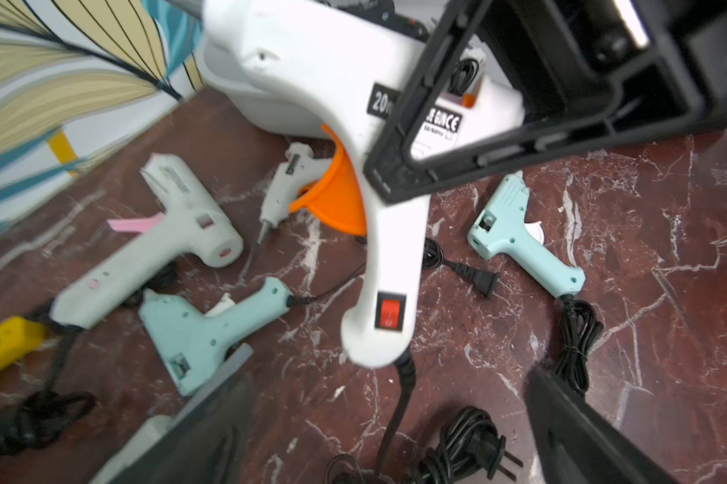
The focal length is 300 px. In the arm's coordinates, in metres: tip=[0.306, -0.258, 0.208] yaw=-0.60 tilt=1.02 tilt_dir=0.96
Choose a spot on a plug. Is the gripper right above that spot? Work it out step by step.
Plug: pixel (484, 447)
Spot straight below the gripper: (386, 402)
Offset right in the picture ≈ 0.070 m
Offset up in the picture ≈ -0.027 m
Picture right, in the arm's axes = (cos(yaw), sin(yaw)) = (cos(-0.60), sin(-0.60)) = (0.825, -0.565)
Picture up, in the arm's axes = (-sin(yaw), cos(yaw)) = (0.565, 0.825)
Move = offset right × picture right + offset up × picture up = 0.070 × (0.825, -0.565) + (-0.027) × (0.565, 0.825) = (0.042, -0.062) m
Goal = tip + move = (0.306, -0.258) + (0.042, -0.062) = (0.348, -0.320) m
Distance to move = √(0.042² + (-0.062)²) = 0.075 m
Lined up (within 0.02 m)? 0.075 ≥ 0.02, so no
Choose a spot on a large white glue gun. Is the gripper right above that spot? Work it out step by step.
Large white glue gun: pixel (307, 51)
Spot straight below the gripper: (386, 402)
Offset right in the picture ≈ -0.025 m
Offset up in the picture ≈ 0.081 m
Picture right, in the arm's axes = (cos(yaw), sin(yaw)) = (cos(-0.60), sin(-0.60)) = (0.825, -0.565)
Picture up, in the arm's axes = (-sin(yaw), cos(yaw)) = (0.565, 0.825)
Move = offset right × picture right + offset up × picture up = -0.025 × (0.825, -0.565) + 0.081 × (0.565, 0.825) = (0.025, 0.081) m
Goal = tip + move = (0.306, -0.258) + (0.025, 0.081) = (0.331, -0.177) m
Distance to move = √(0.025² + 0.081²) = 0.085 m
Lined up (within 0.02 m)? 0.085 ≥ 0.02, so no
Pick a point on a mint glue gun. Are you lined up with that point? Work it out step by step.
Mint glue gun: pixel (499, 232)
Spot straight below the gripper: (386, 402)
Offset right in the picture ≈ 0.115 m
Offset up in the picture ≈ 0.140 m
Picture right, in the arm's axes = (cos(yaw), sin(yaw)) = (cos(-0.60), sin(-0.60)) = (0.825, -0.565)
Picture up, in the arm's axes = (-sin(yaw), cos(yaw)) = (0.565, 0.825)
Move = offset right × picture right + offset up × picture up = 0.115 × (0.825, -0.565) + 0.140 × (0.565, 0.825) = (0.174, 0.051) m
Goal = tip + move = (0.306, -0.258) + (0.174, 0.051) = (0.480, -0.207) m
Distance to move = √(0.174² + 0.051²) = 0.181 m
Lined up (within 0.02 m)? 0.181 ≥ 0.02, so no
